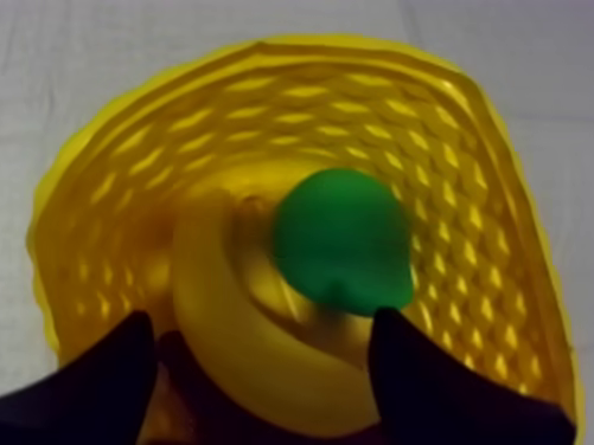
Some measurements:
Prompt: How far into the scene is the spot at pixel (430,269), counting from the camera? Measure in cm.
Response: 23.6

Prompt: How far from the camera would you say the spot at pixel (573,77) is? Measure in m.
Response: 0.324

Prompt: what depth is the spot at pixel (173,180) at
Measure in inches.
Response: 8.1

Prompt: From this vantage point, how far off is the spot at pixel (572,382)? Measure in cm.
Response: 15.9

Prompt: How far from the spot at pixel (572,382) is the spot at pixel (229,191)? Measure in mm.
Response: 186

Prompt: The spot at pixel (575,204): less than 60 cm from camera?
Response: yep

